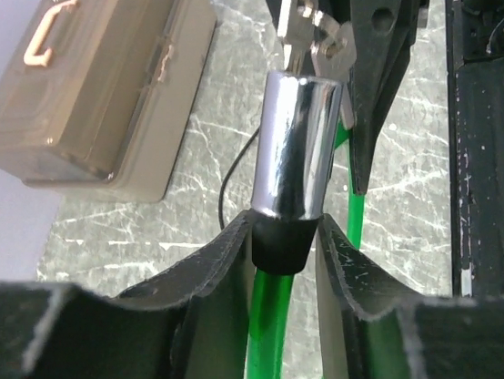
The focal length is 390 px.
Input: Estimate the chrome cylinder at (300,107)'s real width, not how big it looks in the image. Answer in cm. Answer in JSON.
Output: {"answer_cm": 2.1}
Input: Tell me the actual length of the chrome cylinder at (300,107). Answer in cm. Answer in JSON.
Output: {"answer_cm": 4.1}
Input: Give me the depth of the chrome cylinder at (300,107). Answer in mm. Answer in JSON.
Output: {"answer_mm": 106}
